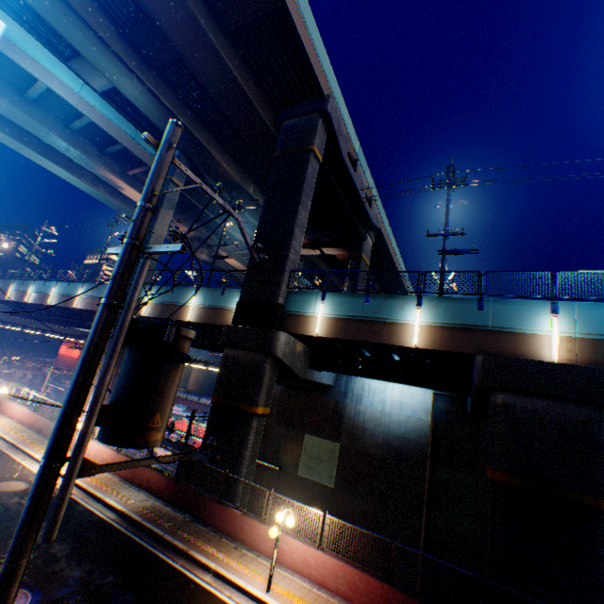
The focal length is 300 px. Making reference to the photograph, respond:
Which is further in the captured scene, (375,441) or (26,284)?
(26,284)

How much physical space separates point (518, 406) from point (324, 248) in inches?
1115

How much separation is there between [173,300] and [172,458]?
19559 millimetres

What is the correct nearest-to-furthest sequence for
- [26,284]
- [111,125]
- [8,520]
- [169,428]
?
[169,428], [8,520], [111,125], [26,284]

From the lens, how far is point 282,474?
23797 mm

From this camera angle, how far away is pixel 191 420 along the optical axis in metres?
18.1

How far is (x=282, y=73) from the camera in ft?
65.8

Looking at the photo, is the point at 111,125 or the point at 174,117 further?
the point at 111,125

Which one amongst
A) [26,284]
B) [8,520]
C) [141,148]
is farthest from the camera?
[26,284]

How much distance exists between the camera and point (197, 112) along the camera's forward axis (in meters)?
24.3

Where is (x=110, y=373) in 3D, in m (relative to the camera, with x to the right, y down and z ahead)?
(-2.27, 0.84, 3.58)

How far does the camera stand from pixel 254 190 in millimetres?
31938

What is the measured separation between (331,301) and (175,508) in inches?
495

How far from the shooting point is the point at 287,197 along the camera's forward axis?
1973 cm

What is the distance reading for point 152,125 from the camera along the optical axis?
88.6 ft

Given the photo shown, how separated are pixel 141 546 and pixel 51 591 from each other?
121 inches

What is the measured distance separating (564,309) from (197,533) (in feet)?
57.4

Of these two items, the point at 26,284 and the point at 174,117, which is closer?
the point at 174,117

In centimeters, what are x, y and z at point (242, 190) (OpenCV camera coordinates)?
(-614, -1145, 3092)

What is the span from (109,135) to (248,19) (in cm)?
1821

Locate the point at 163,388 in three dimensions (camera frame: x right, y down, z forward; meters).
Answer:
(-1.84, 1.15, 4.02)

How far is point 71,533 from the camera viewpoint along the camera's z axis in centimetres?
1123

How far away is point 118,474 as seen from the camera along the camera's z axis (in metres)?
16.5
